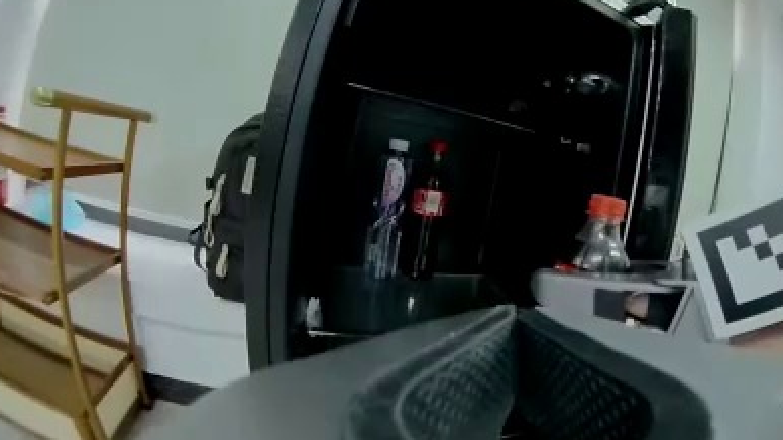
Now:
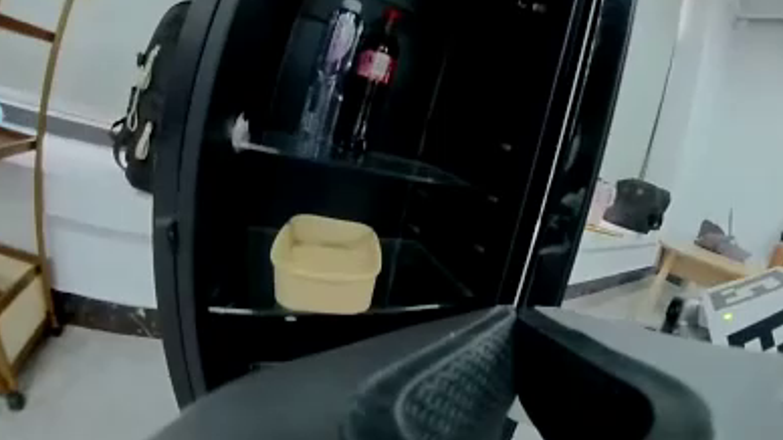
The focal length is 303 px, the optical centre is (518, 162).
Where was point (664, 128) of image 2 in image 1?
[731, 162]
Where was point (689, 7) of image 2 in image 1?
[741, 30]
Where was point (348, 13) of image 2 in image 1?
[396, 156]
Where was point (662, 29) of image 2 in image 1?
[717, 59]
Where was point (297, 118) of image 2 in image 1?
[362, 251]
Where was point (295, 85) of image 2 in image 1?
[356, 222]
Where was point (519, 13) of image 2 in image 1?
[564, 149]
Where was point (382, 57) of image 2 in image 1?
[434, 194]
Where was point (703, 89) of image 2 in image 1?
[767, 116]
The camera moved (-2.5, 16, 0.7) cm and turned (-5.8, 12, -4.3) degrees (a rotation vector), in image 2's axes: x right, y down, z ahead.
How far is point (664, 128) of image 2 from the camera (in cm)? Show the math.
Same point in image 1: (731, 162)
Lens distortion: too large to triangulate
Estimated depth: about 226.3 cm
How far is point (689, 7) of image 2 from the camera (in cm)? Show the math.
Same point in image 1: (741, 30)
Lens distortion: too large to triangulate
Estimated depth: about 224.1 cm
